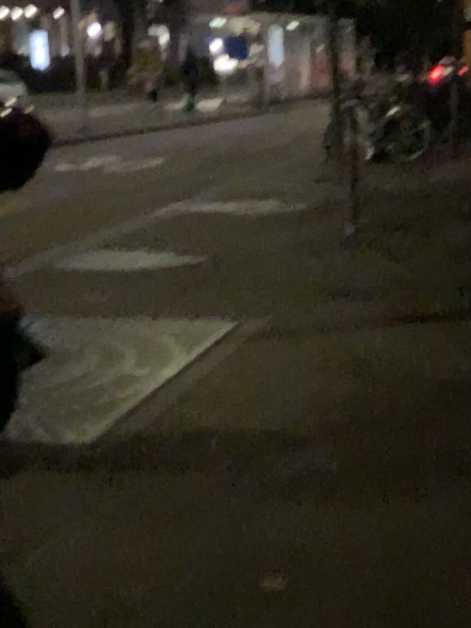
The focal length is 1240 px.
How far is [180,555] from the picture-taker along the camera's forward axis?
338 cm

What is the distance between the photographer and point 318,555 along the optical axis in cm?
333

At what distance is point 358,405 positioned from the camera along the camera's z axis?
471 centimetres

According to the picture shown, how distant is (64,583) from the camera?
3238 mm
